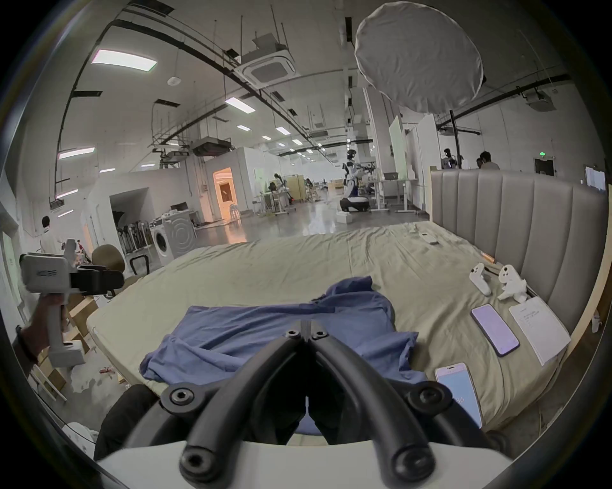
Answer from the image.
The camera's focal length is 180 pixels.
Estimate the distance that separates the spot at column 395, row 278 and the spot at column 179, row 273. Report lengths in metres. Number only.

1.129

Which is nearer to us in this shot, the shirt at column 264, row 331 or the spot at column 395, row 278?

shirt at column 264, row 331

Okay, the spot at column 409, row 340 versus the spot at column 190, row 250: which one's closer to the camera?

spot at column 409, row 340

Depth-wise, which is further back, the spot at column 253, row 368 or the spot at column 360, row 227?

spot at column 360, row 227

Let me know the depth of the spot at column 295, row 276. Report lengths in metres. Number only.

0.696

